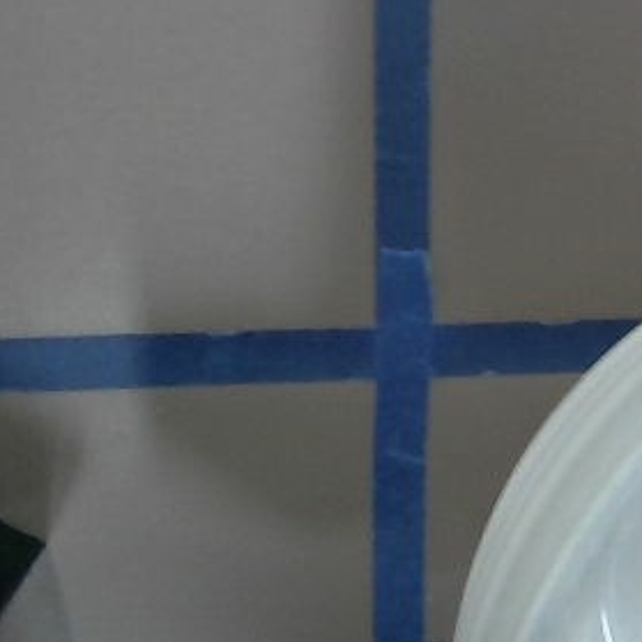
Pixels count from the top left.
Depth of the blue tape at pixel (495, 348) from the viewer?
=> About 19.5cm
